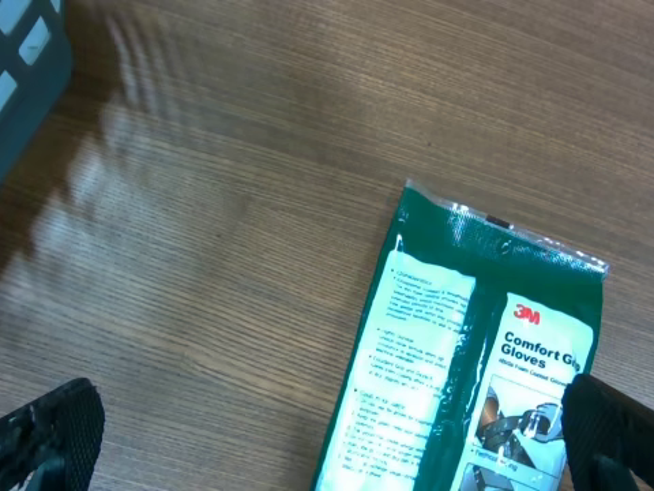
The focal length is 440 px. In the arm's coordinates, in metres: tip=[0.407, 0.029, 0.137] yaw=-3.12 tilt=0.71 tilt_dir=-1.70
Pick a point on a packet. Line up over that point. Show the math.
Packet: pixel (478, 332)
Spot straight below the gripper: (296, 374)
Gap right in the image ≈ 0.098 m
Gap up in the image ≈ 0.024 m
Image right, in the arm's axes = (cos(yaw), sin(yaw)) = (cos(-3.12), sin(-3.12)) = (-1.000, -0.022)
Image up, in the arm's axes = (-sin(yaw), cos(yaw)) = (0.022, -1.000)
Move = gap right × image right + gap up × image up = 0.098 × (-1.000, -0.022) + 0.024 × (0.022, -1.000) = (-0.097, -0.026) m
Target = tip + move = (0.407, 0.029) + (-0.097, -0.026) = (0.310, 0.003) m
Distance to move = √((-0.097)² + (-0.026)²) = 0.100 m
Lined up to begin with (within 0.02 m)? 0.100 ≥ 0.02, so no
